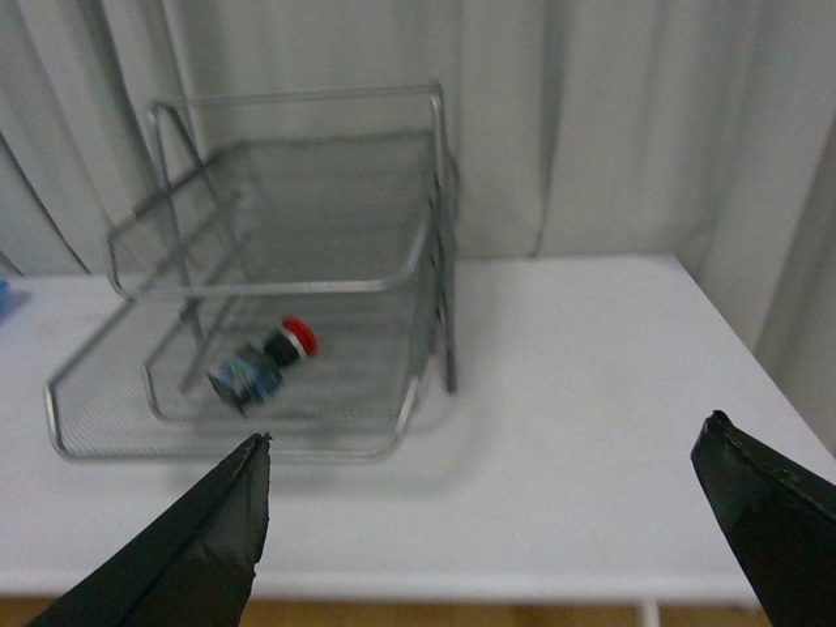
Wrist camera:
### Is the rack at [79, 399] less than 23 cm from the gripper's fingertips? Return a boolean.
false

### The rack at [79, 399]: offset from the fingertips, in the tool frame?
left: 25.1 cm, down: 16.4 cm and forward: 21.4 cm

